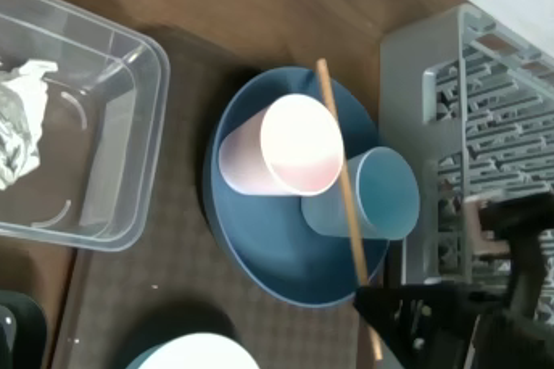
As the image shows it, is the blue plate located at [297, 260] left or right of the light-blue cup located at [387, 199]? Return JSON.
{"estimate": "left"}
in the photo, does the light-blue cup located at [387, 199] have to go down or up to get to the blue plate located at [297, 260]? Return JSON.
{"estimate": "down"}
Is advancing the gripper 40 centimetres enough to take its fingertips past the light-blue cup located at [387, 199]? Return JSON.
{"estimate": true}
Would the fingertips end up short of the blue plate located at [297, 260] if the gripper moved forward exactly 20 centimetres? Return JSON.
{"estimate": true}
